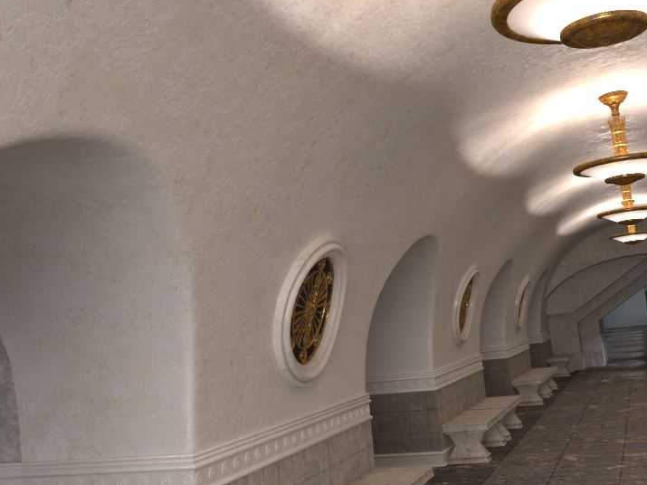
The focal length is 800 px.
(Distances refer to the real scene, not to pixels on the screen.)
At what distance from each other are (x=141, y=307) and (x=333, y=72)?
186 cm

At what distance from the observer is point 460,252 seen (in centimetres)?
1086

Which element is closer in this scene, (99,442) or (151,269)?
(151,269)

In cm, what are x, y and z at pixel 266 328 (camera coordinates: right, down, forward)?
(-41, 62, 590)

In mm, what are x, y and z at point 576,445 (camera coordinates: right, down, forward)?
(3449, 2765, 10820)

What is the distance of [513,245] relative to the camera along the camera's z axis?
14161 millimetres

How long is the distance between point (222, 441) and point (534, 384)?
11704 mm

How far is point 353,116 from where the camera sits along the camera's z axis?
220 inches

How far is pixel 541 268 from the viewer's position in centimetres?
1917

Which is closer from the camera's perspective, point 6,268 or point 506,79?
point 6,268

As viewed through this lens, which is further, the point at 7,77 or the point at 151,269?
the point at 151,269

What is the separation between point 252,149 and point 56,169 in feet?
3.85

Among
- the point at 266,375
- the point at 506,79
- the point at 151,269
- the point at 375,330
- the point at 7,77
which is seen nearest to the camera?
the point at 7,77

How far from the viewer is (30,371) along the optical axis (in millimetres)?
5427

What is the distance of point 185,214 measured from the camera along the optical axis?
4.54 meters

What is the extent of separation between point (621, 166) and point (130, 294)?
508 centimetres

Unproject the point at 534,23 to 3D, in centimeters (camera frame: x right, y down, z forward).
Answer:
(97, -101, 362)

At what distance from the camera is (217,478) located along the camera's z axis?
5.21 m

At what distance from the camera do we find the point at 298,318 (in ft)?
21.0

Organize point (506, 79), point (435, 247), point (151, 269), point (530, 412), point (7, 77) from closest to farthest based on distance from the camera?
point (7, 77) < point (151, 269) < point (506, 79) < point (435, 247) < point (530, 412)

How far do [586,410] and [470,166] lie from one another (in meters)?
7.56

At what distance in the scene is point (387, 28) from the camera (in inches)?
192

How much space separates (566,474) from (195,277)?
5.98 m
